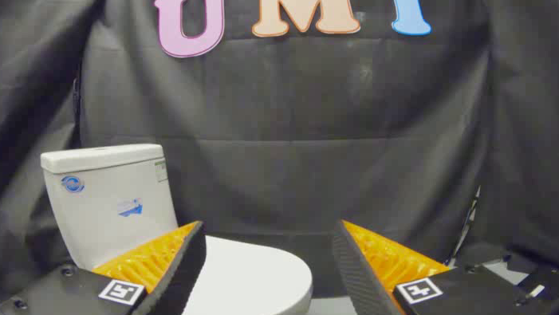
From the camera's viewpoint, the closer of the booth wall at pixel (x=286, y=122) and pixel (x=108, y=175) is pixel (x=108, y=175).
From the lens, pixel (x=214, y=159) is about 33.4 inches away.
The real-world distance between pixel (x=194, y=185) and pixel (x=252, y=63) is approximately 20.1 inches.
